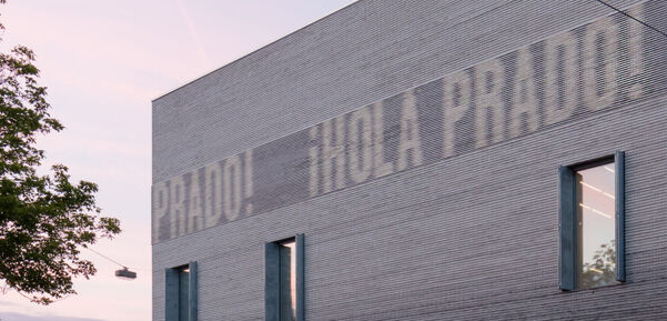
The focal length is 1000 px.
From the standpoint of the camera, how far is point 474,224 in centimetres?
2603

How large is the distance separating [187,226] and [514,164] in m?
17.2

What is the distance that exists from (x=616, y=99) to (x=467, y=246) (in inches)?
229

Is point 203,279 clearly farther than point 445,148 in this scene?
Yes

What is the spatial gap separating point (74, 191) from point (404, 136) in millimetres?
10119

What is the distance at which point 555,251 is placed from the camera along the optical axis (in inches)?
928

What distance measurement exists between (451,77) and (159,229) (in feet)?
56.7

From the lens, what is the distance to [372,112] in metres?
30.2

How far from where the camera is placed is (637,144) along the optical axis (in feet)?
72.6

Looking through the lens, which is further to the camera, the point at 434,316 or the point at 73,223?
the point at 434,316

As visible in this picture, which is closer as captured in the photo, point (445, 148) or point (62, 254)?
point (62, 254)

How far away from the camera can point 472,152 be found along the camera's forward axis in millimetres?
26377

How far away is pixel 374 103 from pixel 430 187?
12.3 feet

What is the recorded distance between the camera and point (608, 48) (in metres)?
23.1

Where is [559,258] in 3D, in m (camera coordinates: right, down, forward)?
(5.30, 2.29, 23.06)

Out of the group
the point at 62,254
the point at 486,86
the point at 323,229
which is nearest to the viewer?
the point at 62,254

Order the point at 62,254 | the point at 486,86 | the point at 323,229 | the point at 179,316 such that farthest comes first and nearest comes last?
the point at 179,316 > the point at 323,229 > the point at 486,86 > the point at 62,254

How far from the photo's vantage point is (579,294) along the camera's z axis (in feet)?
74.8

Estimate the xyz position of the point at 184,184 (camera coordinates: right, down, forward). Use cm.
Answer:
(-569, 95, 3928)

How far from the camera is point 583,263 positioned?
914 inches

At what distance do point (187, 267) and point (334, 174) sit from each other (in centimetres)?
1003

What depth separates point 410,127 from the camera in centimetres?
2858

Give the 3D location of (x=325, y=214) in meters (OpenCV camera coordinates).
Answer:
(-0.23, 1.71, 31.62)
